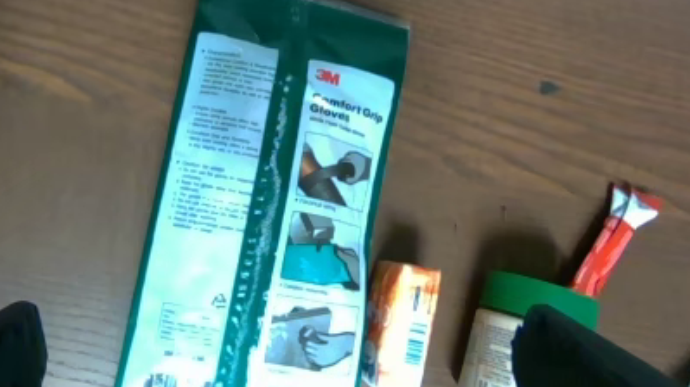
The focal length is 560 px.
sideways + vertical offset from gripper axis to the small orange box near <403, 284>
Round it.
right by 7 cm; down by 15 cm
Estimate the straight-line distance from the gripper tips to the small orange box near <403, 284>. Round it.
approx 24 cm
